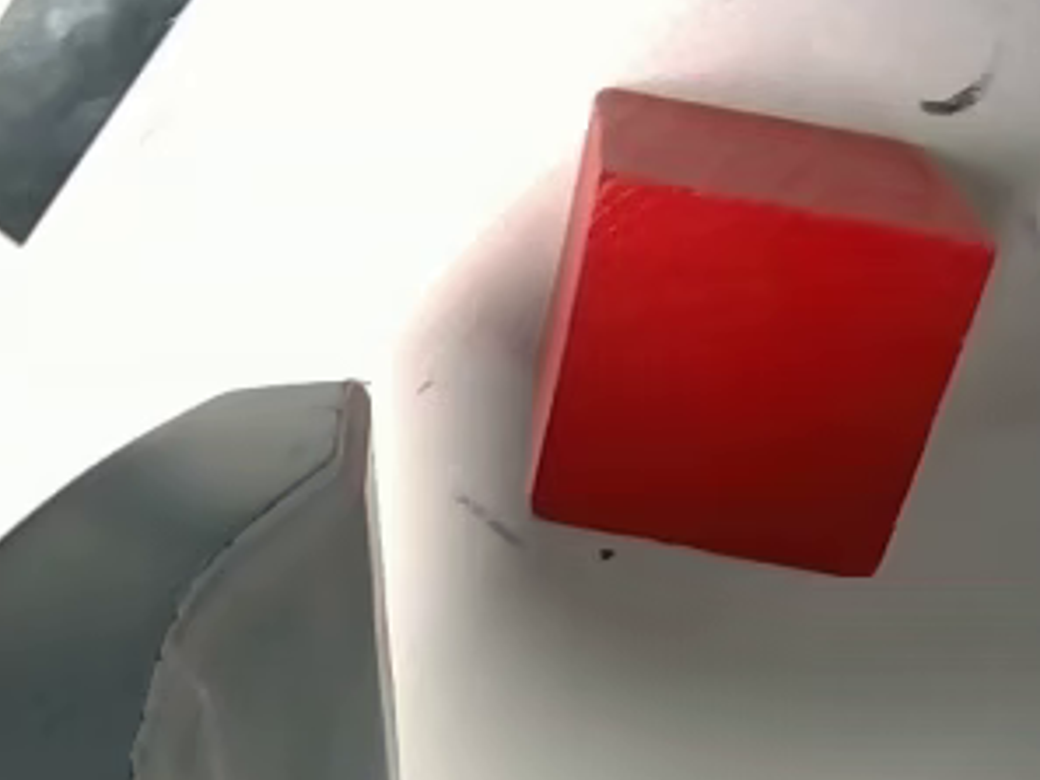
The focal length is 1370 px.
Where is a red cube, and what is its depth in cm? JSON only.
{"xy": [754, 330], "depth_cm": 13.8}
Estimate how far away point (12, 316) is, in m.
0.196
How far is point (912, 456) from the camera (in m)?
0.143
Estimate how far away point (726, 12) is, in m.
0.162
